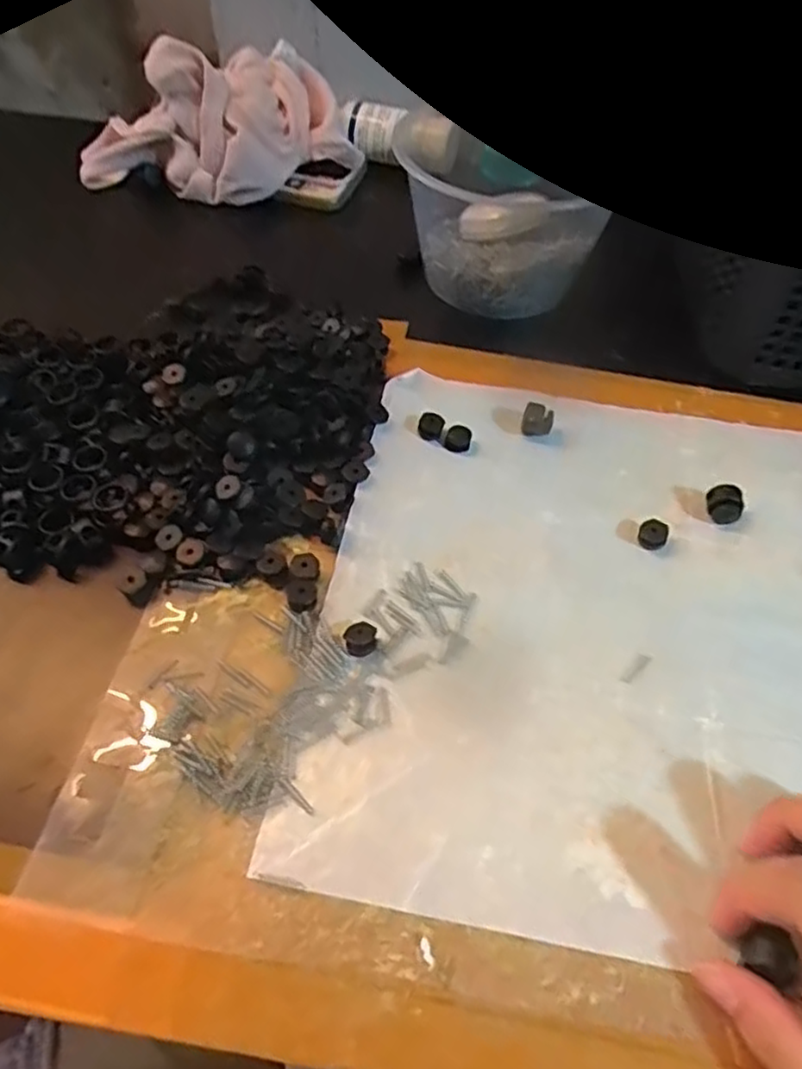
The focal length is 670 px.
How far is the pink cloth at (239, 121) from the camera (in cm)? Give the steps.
Edges: (83, 149), (365, 165)
True span ~ 20.7 cm
Span in the image = sqrt((365 - 83)**2 + (165 - 149)**2) = 282 px
Depth = focal length * true span / span in the image = 670 * 20.7 / 282 = 49.2 cm
